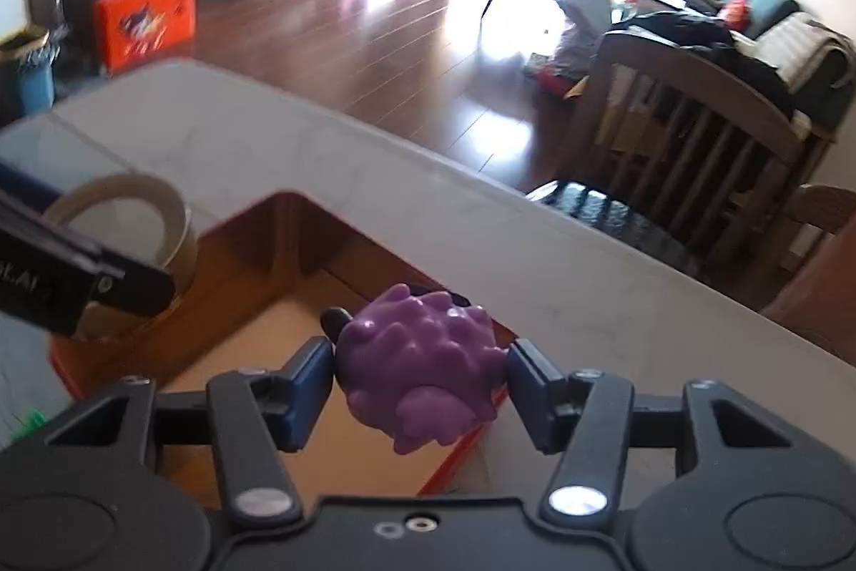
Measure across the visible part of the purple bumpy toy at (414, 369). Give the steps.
Real size ≈ 4.3 cm
Edge pixels: (347, 409), (493, 324)
Size in the image = √((493 - 347)² + (409 - 324)²) = 169 px
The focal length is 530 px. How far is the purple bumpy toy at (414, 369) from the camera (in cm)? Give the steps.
Distance = focal length · real size / size in the image = 530 · 4.3 / 169 = 13.5 cm
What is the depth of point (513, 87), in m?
2.47
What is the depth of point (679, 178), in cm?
101.0
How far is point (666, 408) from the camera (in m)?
0.09
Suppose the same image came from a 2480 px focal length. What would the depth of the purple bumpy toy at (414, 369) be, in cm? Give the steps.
Distance = focal length · real size / size in the image = 2480 · 4.3 / 169 = 63.1 cm
